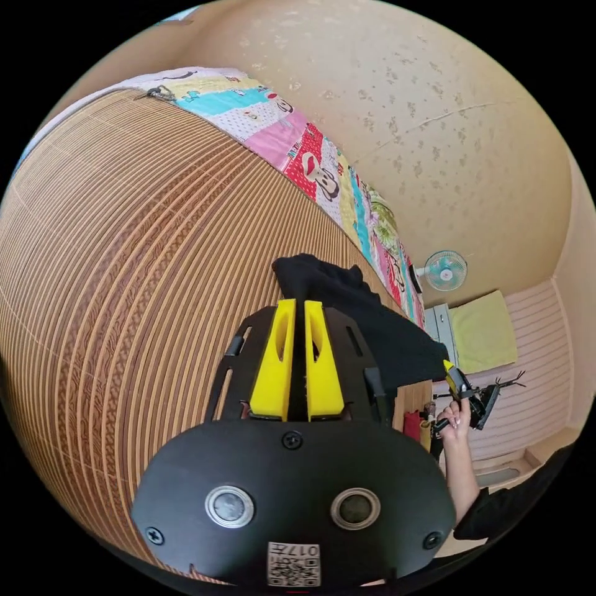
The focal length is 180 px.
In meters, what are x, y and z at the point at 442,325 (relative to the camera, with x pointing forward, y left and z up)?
(1.940, -1.967, -0.293)

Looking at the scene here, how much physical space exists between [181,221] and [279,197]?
202 mm

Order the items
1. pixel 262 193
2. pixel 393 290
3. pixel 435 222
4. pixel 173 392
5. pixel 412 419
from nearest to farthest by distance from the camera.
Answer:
pixel 173 392 < pixel 262 193 < pixel 412 419 < pixel 393 290 < pixel 435 222

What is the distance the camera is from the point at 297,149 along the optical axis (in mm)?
455

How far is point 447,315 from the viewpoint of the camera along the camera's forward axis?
76.50 inches

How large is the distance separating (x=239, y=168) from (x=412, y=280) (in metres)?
1.546

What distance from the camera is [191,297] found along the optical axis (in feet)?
0.525

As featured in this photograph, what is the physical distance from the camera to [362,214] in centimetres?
74.5

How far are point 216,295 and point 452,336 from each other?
2700 mm

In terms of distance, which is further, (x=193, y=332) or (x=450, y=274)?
(x=450, y=274)

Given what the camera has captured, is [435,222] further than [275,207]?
Yes

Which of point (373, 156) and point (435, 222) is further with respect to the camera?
point (435, 222)

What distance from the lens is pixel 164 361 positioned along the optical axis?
0.126m

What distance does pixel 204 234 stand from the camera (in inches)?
7.19

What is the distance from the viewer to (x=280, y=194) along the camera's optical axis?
1.002ft

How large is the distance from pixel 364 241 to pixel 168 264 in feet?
2.162

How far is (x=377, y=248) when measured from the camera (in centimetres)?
78.1

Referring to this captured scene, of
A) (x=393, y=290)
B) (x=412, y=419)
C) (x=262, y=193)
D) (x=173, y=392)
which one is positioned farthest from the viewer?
(x=393, y=290)

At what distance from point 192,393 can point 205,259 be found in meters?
0.143

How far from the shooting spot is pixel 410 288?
115.1 cm

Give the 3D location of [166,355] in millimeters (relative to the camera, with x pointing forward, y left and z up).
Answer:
(130, 124, -47)

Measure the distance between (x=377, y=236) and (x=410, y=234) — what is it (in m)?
0.740

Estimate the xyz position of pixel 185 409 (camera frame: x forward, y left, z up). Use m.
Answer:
(0.125, 0.108, -0.098)
